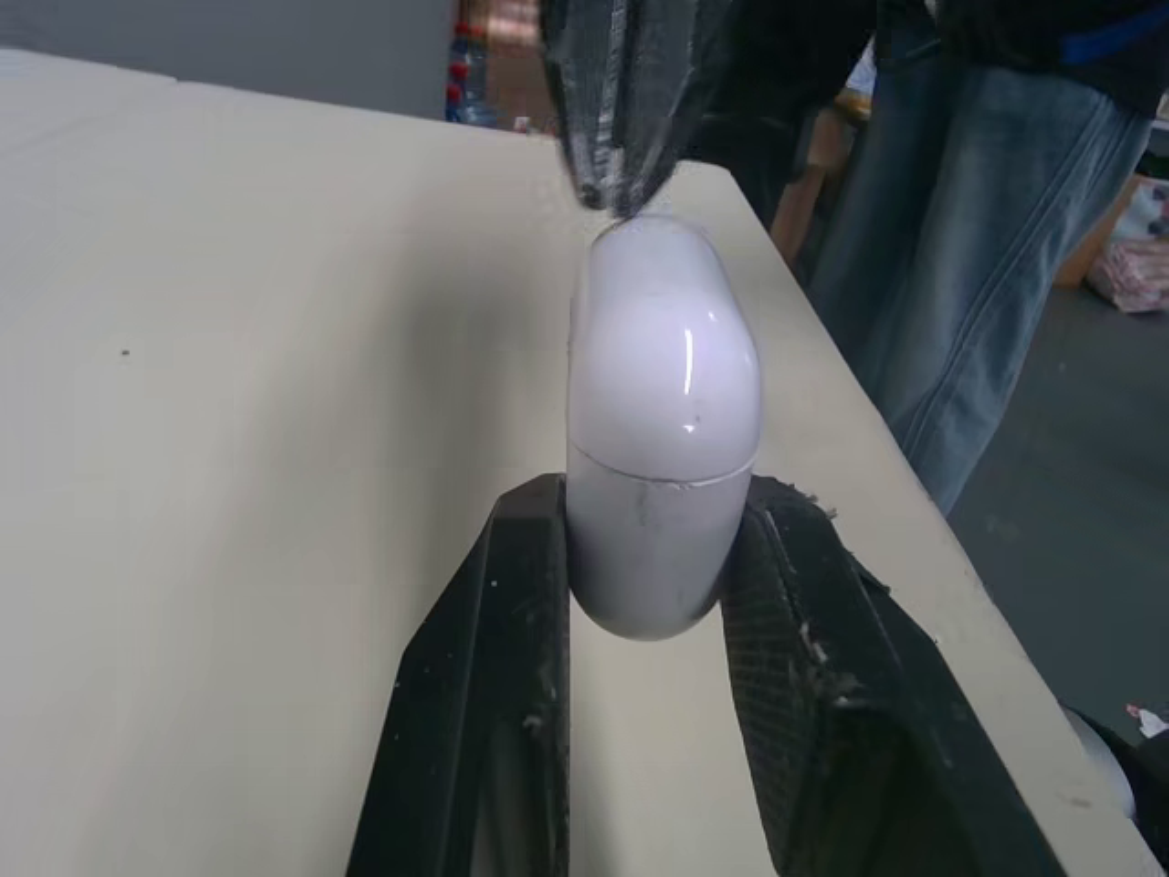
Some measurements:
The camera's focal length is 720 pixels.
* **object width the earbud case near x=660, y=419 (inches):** 0.8
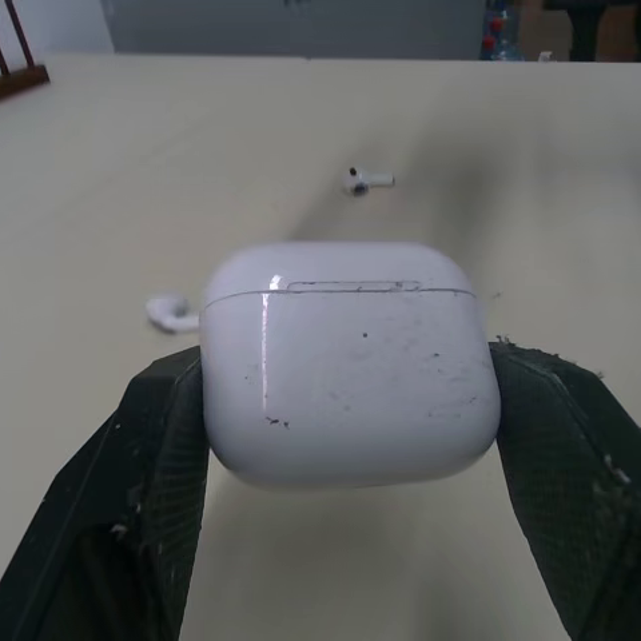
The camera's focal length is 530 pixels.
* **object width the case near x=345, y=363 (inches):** 1.8
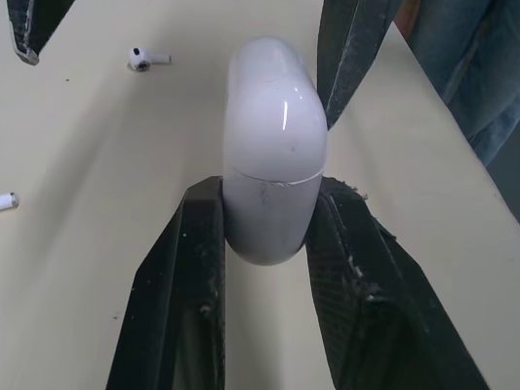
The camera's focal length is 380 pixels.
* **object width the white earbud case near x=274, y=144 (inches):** 0.8
